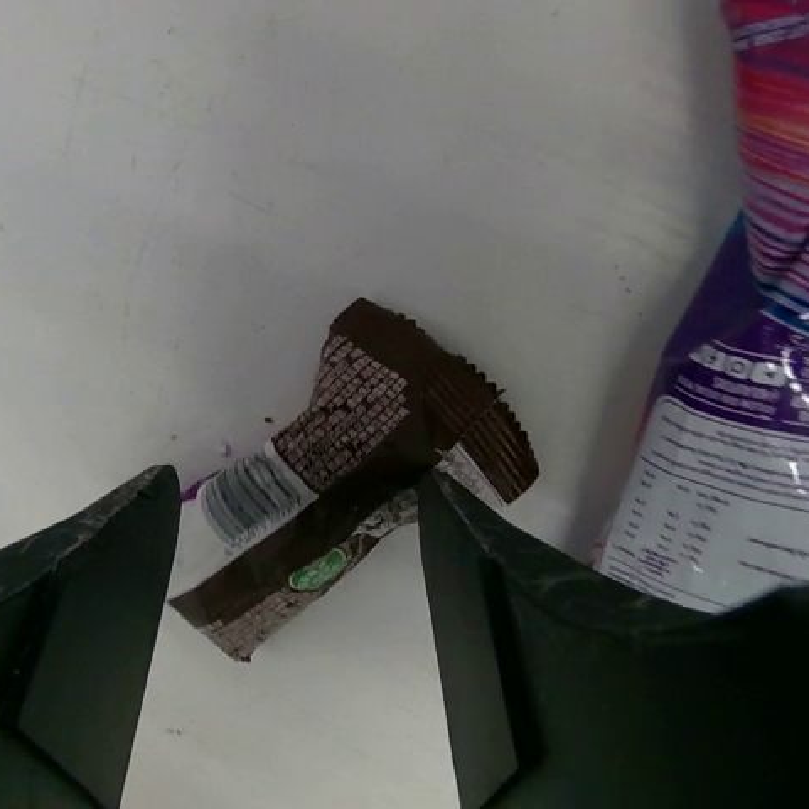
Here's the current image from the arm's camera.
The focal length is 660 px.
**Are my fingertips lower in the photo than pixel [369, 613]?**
No.

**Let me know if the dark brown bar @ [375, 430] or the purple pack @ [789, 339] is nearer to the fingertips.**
Go with the dark brown bar.

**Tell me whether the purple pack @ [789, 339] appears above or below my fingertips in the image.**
In the image, the purple pack @ [789, 339] is above the fingertips.

